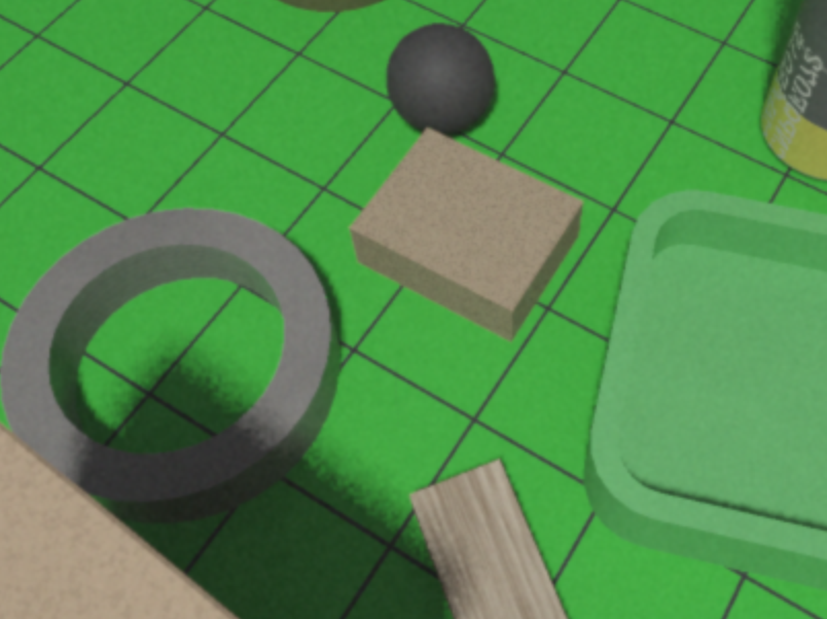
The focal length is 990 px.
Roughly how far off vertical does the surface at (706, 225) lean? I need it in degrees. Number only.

0

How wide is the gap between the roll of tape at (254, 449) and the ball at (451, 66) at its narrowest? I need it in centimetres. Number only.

7

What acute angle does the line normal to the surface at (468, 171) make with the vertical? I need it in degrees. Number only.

0

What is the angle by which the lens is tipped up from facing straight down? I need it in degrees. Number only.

28

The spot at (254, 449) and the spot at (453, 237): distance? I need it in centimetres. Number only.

10

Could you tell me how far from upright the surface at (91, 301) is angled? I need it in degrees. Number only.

0

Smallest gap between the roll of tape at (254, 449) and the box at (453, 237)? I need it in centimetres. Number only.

2

